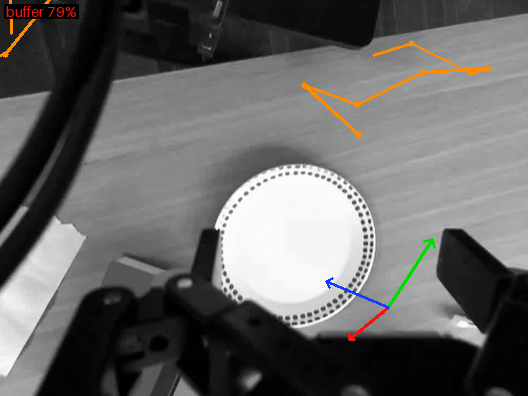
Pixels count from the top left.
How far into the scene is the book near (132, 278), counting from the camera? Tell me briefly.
56.4 cm or so.
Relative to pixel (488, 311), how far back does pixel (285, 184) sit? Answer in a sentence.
Depth difference is 50.5 cm.
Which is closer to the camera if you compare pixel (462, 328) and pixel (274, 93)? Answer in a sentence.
It's pixel (274, 93).
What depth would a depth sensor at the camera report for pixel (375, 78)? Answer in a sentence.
It's 64.4 cm away.
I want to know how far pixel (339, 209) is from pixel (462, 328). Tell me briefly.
Around 33.4 cm, point to point.
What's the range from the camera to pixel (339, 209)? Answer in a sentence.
The camera is 65.2 cm from pixel (339, 209).
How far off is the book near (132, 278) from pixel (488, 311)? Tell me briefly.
Somewhere around 51.4 cm.
